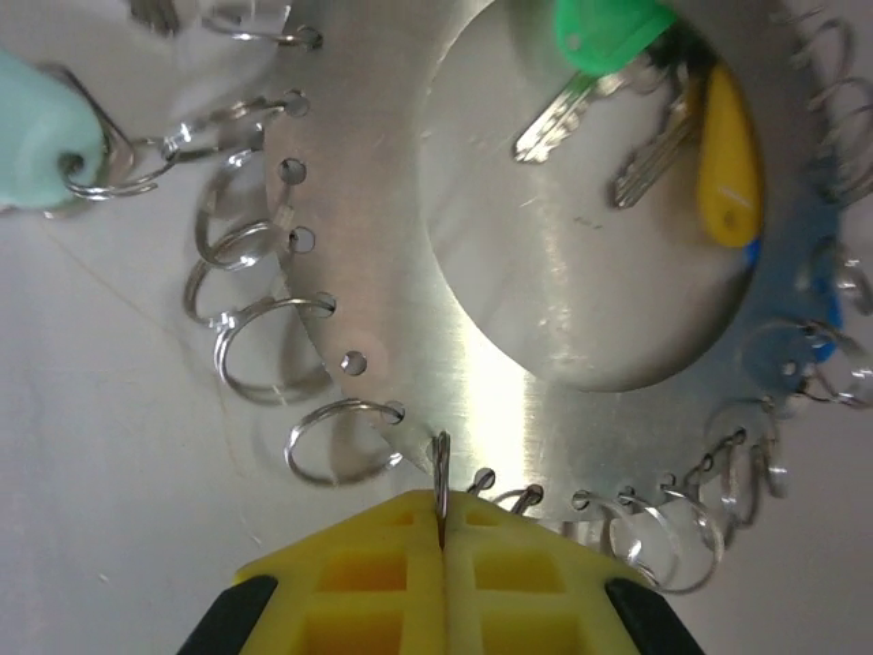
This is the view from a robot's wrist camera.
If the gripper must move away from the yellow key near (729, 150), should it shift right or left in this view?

left

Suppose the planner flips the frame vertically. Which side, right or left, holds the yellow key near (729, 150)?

right

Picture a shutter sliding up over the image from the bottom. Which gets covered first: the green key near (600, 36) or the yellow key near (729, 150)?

the yellow key

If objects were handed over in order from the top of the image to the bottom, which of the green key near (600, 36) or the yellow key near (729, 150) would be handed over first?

the green key

